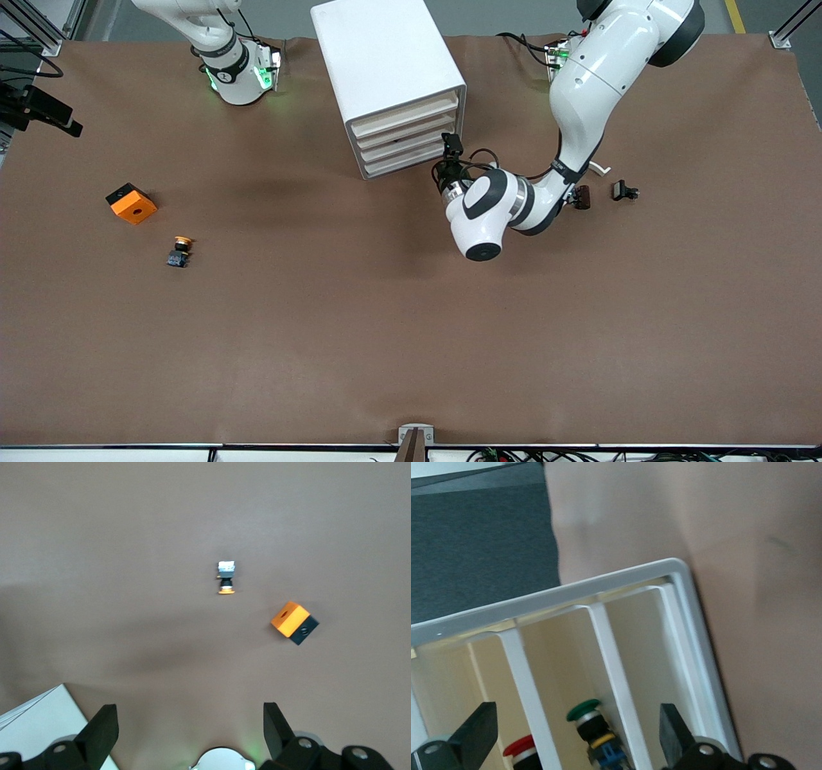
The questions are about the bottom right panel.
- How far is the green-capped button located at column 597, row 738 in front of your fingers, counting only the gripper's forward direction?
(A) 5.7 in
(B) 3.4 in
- B
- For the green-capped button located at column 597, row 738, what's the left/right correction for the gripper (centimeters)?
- right 1.1 cm
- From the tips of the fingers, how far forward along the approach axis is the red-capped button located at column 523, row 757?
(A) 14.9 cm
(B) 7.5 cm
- B
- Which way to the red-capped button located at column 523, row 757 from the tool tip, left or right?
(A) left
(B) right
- A
